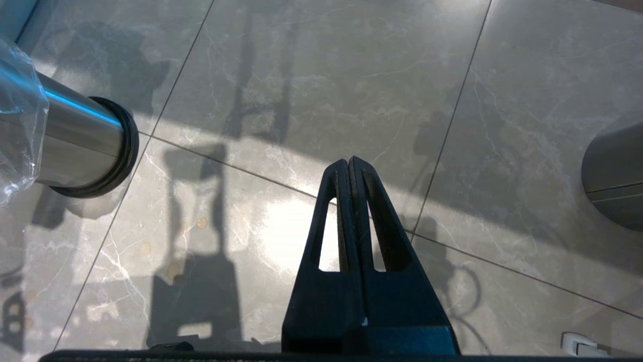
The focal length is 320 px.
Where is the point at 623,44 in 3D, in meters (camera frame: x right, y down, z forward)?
(0.611, -0.286, 0.646)

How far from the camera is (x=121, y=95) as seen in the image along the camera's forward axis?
27.79 inches

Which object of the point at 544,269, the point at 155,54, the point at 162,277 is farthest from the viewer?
the point at 155,54

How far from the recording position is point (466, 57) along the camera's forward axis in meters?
0.662

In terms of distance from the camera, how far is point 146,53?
71.5 centimetres

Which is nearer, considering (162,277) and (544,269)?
(544,269)

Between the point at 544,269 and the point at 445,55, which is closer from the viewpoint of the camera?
the point at 544,269

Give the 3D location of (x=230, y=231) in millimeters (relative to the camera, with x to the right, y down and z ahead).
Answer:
(-188, 93, 649)

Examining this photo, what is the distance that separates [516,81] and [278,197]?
53.9cm

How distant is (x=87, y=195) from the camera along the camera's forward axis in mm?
665

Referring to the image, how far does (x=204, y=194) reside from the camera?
663 mm

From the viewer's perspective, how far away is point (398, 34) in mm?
683

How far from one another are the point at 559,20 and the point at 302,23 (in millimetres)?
543

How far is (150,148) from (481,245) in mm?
704

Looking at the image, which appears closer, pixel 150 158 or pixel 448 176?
pixel 448 176

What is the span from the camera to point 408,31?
682 millimetres

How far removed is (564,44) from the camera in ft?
2.141

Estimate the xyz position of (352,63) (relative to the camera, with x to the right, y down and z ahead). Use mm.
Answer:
(62, -259, 681)

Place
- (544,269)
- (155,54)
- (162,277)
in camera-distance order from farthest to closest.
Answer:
(155,54)
(162,277)
(544,269)

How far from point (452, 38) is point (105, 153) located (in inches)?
29.35

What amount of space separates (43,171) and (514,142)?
864 millimetres

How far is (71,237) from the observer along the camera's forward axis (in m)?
0.671

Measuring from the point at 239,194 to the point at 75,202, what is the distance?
36.3 cm
